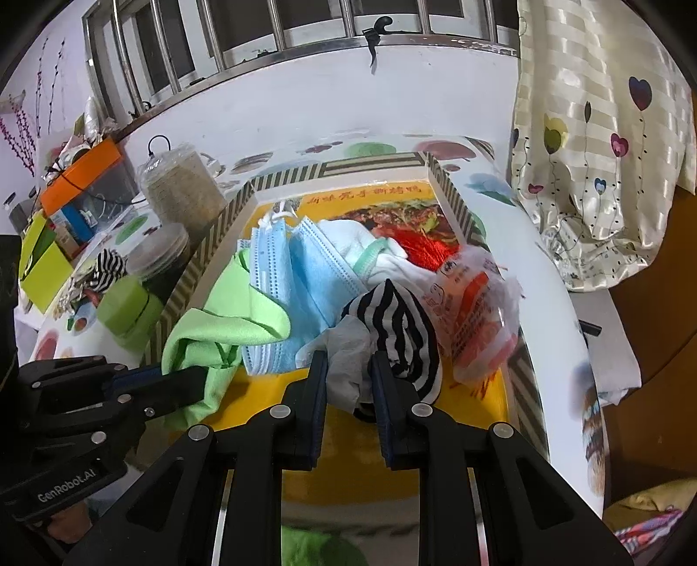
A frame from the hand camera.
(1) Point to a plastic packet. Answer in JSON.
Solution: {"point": [479, 314]}
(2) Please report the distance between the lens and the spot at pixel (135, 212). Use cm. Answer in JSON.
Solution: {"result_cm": 46.6}
